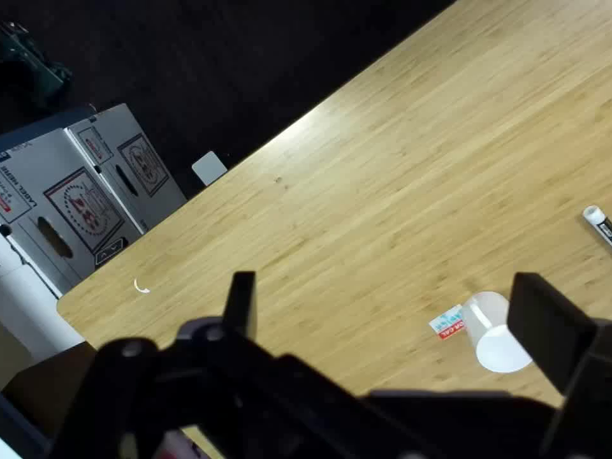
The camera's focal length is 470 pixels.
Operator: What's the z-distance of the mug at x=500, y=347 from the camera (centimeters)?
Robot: 57.6 cm
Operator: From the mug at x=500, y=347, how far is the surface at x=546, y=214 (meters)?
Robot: 0.178 m
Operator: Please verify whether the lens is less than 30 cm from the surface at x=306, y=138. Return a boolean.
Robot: False
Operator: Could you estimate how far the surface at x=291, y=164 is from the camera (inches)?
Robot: 23.0 in
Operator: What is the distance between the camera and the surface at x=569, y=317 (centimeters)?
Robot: 12.9 cm
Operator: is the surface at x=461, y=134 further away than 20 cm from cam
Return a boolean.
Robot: True
